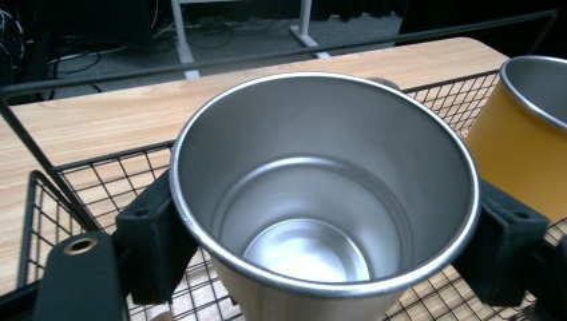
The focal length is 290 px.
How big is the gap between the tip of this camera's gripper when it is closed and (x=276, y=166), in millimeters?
14

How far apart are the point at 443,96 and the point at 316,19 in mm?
1928

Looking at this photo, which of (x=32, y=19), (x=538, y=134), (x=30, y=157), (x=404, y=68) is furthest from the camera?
(x=32, y=19)

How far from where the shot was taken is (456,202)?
0.069 meters

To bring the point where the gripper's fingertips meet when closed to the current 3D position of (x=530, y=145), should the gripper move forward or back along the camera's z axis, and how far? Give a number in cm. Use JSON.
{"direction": "forward", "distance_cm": 3.0}

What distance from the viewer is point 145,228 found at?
2.46 inches

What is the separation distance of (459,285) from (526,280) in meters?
0.154

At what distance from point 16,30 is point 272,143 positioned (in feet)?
5.592

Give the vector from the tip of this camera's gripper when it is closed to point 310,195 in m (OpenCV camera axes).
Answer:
(0.002, 0.009, 0.016)

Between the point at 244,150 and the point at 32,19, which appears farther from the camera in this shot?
the point at 32,19

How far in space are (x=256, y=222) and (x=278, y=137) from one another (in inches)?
1.71

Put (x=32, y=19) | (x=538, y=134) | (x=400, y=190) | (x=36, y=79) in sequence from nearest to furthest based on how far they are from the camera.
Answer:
(x=400, y=190), (x=538, y=134), (x=36, y=79), (x=32, y=19)

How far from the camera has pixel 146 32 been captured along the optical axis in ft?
4.311

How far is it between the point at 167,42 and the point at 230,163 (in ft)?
6.121

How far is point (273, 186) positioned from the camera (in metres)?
0.119

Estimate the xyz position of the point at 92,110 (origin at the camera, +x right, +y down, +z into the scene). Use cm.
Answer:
(-18.6, -4.9, 28.2)

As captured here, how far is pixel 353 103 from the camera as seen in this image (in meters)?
0.094

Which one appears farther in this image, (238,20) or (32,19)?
(238,20)

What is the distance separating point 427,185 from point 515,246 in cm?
2.6

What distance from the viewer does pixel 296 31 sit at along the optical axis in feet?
5.926

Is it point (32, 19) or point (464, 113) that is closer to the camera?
point (464, 113)

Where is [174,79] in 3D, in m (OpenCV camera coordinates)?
(-0.553, -0.413, 1.482)

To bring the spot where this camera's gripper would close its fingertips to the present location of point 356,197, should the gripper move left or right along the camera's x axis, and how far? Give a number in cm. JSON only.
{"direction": "right", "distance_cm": 1.9}

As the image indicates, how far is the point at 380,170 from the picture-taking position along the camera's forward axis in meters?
0.100

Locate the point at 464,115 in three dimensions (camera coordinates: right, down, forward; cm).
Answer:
(20.7, -5.0, 32.7)

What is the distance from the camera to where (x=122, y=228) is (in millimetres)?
62

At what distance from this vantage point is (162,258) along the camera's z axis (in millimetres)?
67
